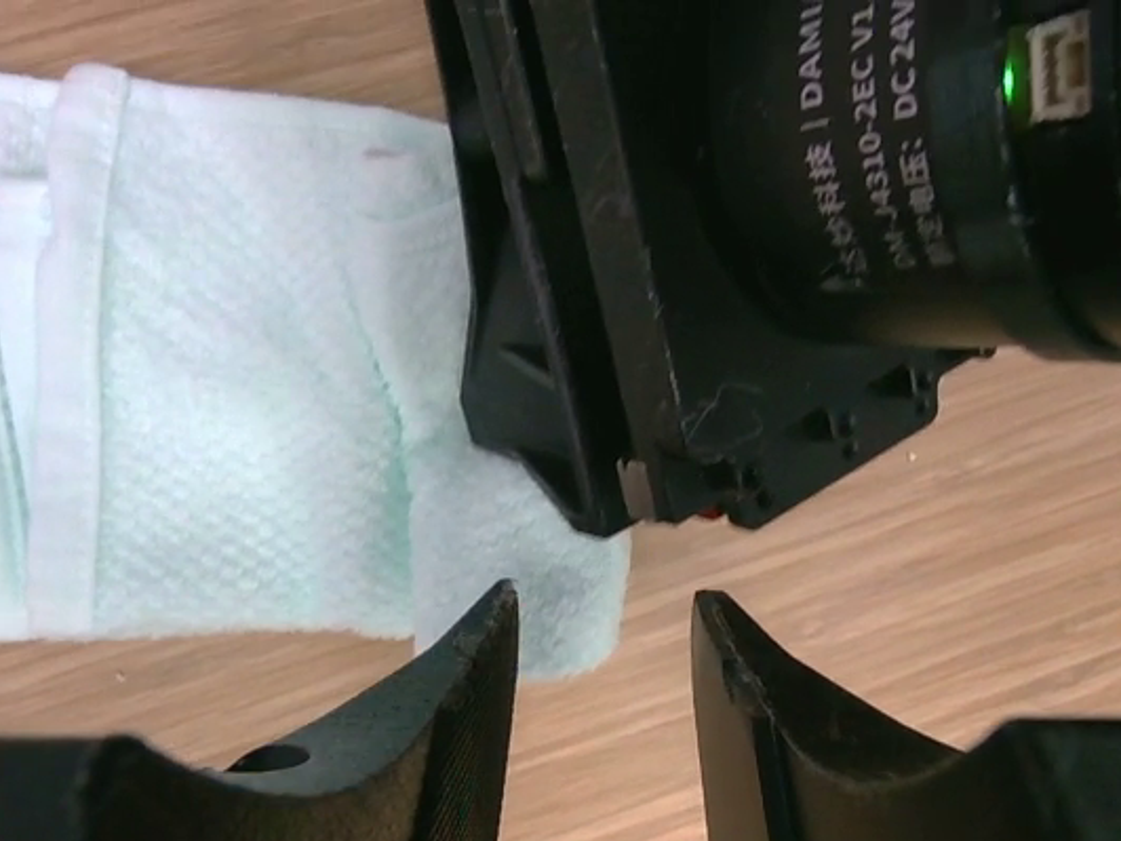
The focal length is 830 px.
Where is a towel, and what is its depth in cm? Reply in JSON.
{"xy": [213, 283], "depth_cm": 19.0}
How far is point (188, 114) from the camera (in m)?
0.187
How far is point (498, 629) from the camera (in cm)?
12.9
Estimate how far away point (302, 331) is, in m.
0.194
